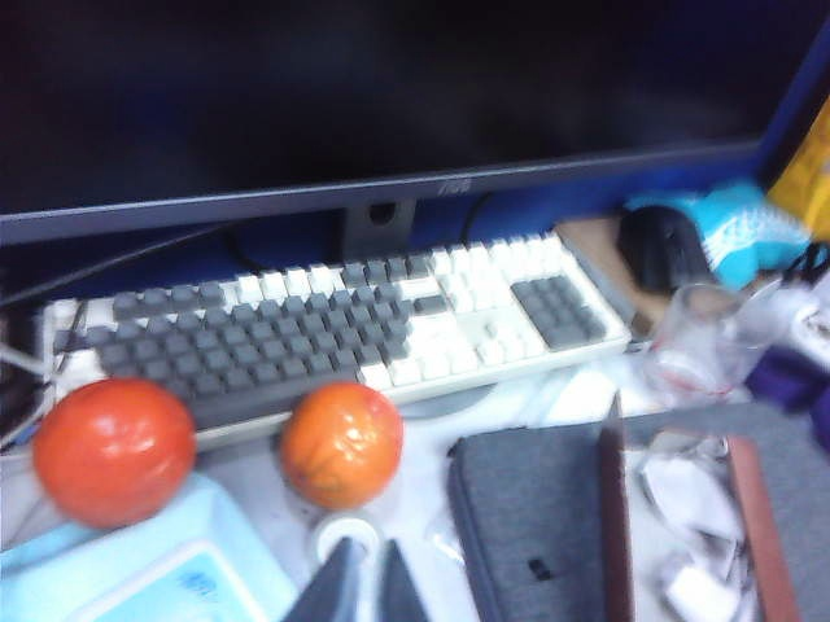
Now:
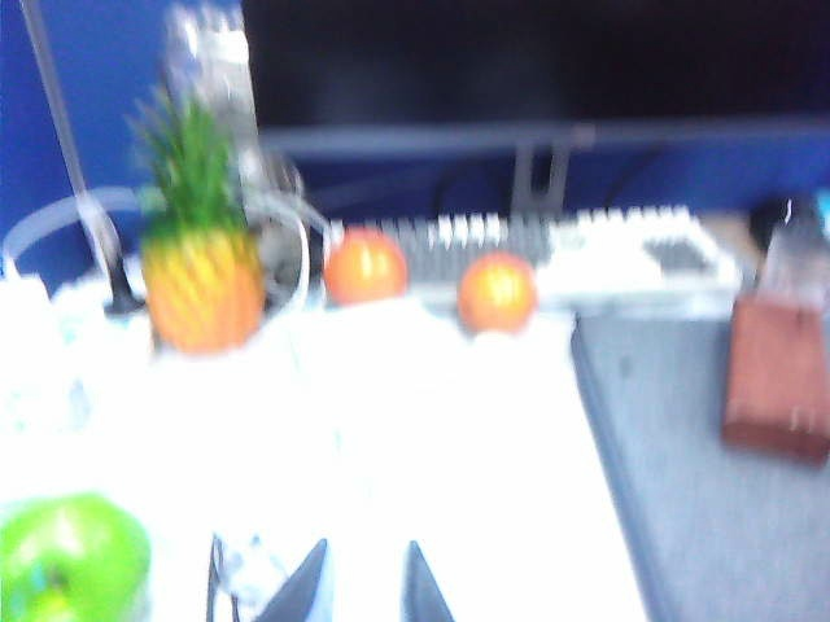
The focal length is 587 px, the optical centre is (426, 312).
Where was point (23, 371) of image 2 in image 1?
out of view
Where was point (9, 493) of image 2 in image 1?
out of view
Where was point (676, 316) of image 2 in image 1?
[576, 431]
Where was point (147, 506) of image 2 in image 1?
out of view
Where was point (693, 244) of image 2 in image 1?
[569, 283]
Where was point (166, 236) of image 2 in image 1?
out of view
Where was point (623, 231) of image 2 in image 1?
[488, 269]
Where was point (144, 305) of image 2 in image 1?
out of view
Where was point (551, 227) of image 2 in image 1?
[399, 270]
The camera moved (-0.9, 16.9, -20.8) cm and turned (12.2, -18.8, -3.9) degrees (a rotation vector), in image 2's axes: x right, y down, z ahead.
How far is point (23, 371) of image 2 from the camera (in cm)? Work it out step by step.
In image 1: out of view, so can't triangulate
Depth ≈ 40.4 cm
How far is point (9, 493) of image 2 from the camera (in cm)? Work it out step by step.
In image 1: out of view, so can't triangulate
Depth ≈ 38.1 cm
